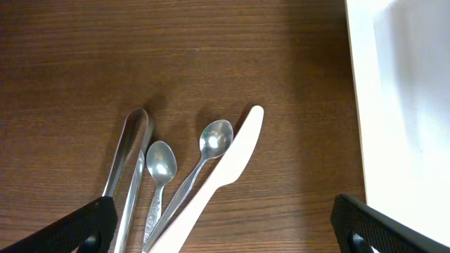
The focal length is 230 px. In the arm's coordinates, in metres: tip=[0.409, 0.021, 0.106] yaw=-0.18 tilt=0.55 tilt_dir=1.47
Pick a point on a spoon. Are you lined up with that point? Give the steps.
Spoon: at (162, 161)
Going straight down, the gripper lands at: (230, 176)
Gap right in the image ≈ -0.058 m
Gap up in the image ≈ 0.013 m
Image right, in the arm's axes = (cos(yaw), sin(yaw)) = (cos(-0.18), sin(-0.18)) = (0.984, -0.179)
Image up, in the arm's axes = (-sin(yaw), cos(yaw)) = (0.179, 0.984)
Move = gap right × image right + gap up × image up = -0.058 × (0.984, -0.179) + 0.013 × (0.179, 0.984) = (-0.055, 0.023) m
Target = tip + move = (0.409, 0.021) + (-0.055, 0.023) = (0.354, 0.044) m
Distance to move = √((-0.055)² + 0.023²) = 0.060 m
Lined up (within 0.02 m)? 0.060 ≥ 0.02, so no
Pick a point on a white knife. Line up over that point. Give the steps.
White knife: at (230, 167)
Going straight down, the gripper lands at: (230, 176)
Gap right in the image ≈ 0.001 m
Gap up in the image ≈ 0.007 m
Image right, in the arm's axes = (cos(yaw), sin(yaw)) = (cos(-0.18), sin(-0.18)) = (0.984, -0.179)
Image up, in the arm's axes = (-sin(yaw), cos(yaw)) = (0.179, 0.984)
Move = gap right × image right + gap up × image up = 0.001 × (0.984, -0.179) + 0.007 × (0.179, 0.984) = (0.002, 0.007) m
Target = tip + move = (0.409, 0.021) + (0.002, 0.007) = (0.411, 0.028) m
Distance to move = √(0.002² + 0.007²) = 0.007 m
Lined up before moving (within 0.02 m)? 0.007 < 0.02, so yes
